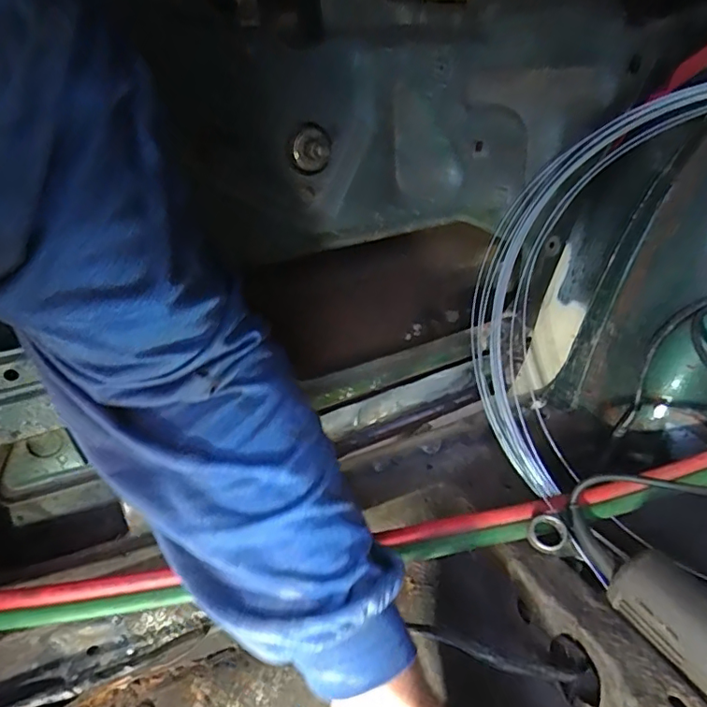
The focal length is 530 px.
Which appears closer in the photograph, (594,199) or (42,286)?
(42,286)

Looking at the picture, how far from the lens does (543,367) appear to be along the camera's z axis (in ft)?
2.066

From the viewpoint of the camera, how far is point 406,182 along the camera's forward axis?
1.553 ft

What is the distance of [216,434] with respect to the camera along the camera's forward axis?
0.306m

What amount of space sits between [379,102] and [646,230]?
29.6 centimetres

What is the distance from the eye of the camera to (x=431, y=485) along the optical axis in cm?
52.1

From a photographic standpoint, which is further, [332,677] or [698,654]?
[698,654]

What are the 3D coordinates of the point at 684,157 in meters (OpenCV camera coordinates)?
(0.320, -0.190, 0.516)

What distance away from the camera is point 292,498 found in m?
0.307

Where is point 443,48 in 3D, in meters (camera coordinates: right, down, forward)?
(0.077, -0.260, 0.453)

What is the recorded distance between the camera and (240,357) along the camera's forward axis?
1.025 ft

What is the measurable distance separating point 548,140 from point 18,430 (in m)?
0.556

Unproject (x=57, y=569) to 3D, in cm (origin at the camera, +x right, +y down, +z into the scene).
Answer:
(-24.6, 18.0, 44.4)

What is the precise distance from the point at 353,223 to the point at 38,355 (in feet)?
0.854

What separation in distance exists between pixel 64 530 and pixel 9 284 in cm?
33.4

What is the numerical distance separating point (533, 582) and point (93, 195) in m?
0.381

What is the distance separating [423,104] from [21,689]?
1.880ft

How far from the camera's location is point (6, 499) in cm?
44.7

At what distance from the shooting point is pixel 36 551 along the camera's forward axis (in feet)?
1.477

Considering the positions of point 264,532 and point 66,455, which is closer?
point 264,532

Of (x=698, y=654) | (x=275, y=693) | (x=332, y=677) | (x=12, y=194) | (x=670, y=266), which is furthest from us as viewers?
(x=670, y=266)

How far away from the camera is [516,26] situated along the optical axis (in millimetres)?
483

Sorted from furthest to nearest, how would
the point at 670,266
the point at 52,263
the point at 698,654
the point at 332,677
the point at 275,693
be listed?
the point at 670,266, the point at 275,693, the point at 698,654, the point at 332,677, the point at 52,263
